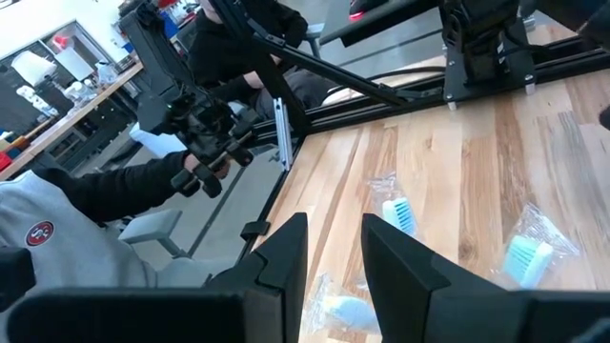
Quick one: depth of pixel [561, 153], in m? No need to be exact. Roughly 0.36 m.
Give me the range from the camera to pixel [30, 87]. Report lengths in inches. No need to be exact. Looks like 108 in.
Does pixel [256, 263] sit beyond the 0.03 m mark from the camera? Yes
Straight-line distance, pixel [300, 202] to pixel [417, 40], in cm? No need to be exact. It comes to 242 cm.
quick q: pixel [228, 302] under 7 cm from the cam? Yes
